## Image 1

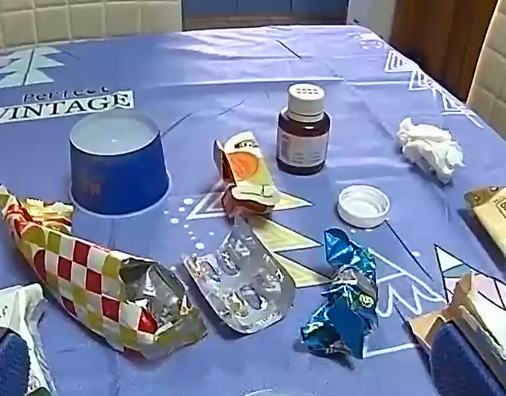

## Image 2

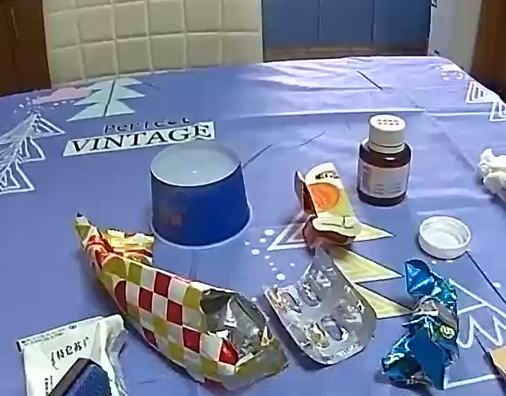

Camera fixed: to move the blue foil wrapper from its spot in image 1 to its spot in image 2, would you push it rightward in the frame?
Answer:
Yes.
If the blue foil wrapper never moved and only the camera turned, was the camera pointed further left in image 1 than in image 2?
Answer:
No.
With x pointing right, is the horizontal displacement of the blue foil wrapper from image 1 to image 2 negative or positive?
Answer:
Positive.
